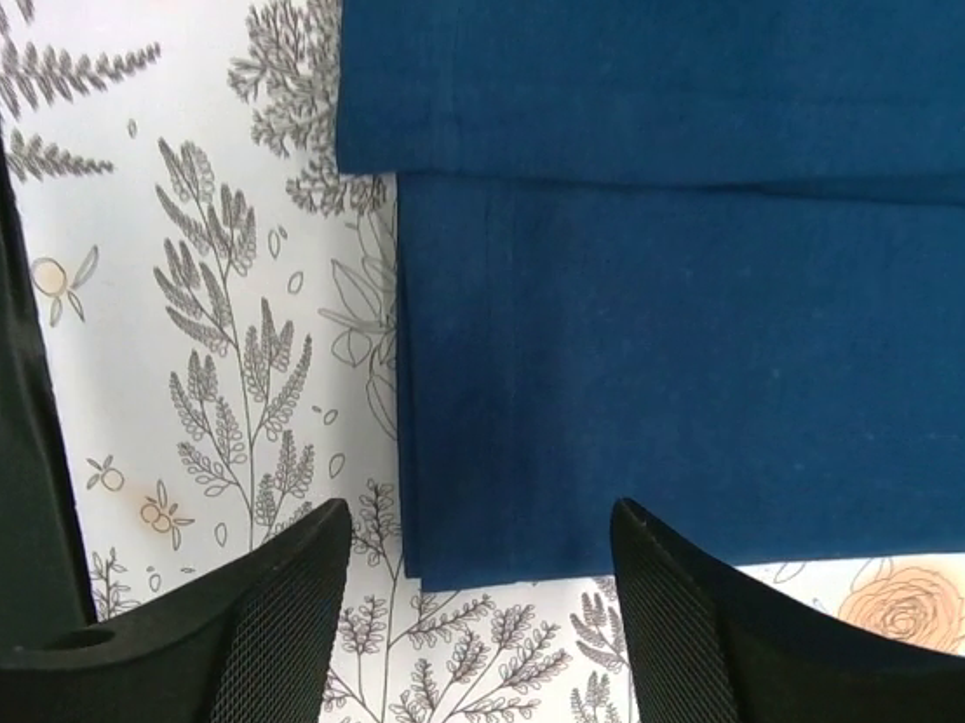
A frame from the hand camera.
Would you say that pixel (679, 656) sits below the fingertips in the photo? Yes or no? yes
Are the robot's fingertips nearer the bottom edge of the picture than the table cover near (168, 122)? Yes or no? yes
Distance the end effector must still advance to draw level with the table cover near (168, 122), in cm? 7.1
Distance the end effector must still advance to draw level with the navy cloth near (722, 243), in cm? 6.0
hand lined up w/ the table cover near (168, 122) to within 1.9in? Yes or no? no
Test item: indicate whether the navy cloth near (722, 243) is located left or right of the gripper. right
